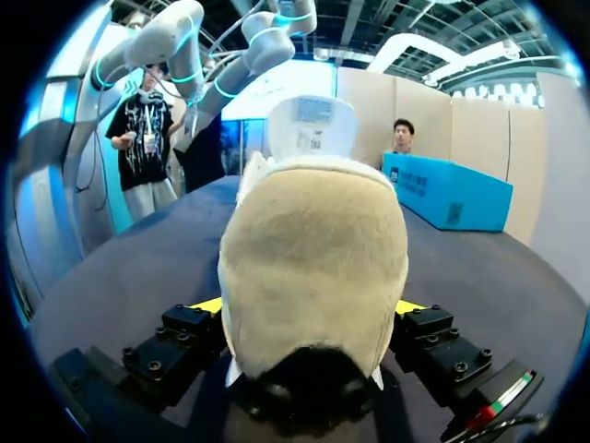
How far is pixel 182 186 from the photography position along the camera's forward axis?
6.747 ft

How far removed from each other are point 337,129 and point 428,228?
0.303 metres

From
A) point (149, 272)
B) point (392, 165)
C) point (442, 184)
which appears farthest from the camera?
point (392, 165)

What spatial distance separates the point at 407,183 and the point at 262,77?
1716 mm

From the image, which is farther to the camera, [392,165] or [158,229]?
[392,165]

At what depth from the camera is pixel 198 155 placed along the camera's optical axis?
173.7cm

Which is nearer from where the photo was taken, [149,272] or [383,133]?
[149,272]

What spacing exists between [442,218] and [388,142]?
180.0cm

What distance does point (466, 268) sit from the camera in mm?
207

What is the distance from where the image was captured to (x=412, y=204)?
0.447 meters

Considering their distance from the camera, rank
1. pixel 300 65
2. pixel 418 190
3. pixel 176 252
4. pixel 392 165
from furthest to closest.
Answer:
pixel 300 65 → pixel 392 165 → pixel 418 190 → pixel 176 252

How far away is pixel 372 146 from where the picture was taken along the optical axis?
182.6cm

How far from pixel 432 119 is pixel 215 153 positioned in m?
2.506

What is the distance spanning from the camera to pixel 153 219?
1.044 feet

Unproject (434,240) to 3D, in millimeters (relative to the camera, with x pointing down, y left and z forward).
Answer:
(24, -223, 291)

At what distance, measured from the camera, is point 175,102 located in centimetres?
183.3

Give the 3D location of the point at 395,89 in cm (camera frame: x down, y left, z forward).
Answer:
(-147.4, -94.4, 155.2)

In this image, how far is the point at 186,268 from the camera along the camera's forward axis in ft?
0.620

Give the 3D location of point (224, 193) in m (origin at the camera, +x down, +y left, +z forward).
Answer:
(-0.097, 0.243, 0.521)

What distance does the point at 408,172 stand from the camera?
0.460m

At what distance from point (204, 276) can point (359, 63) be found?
4443 mm

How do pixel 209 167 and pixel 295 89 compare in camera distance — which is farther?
pixel 209 167

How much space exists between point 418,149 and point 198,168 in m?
2.463
